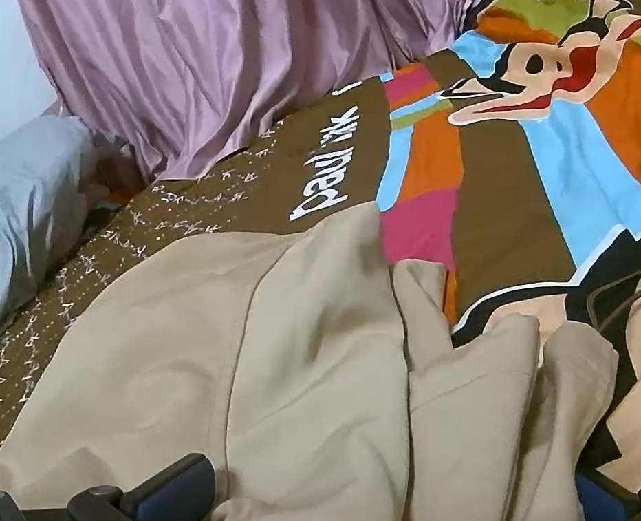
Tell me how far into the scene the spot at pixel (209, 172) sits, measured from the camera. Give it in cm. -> 99.3 cm
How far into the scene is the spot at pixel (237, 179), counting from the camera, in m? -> 0.841 m
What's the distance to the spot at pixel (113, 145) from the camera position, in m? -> 1.397 m
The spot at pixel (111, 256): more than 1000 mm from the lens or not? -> No
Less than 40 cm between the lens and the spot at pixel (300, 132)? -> No
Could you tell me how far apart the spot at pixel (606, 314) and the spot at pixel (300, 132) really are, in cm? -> 77.8 cm
